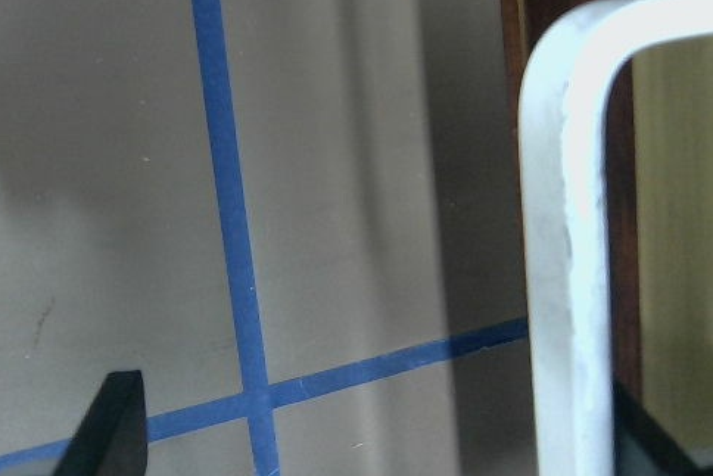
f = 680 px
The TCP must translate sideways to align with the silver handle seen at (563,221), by 38 mm right.
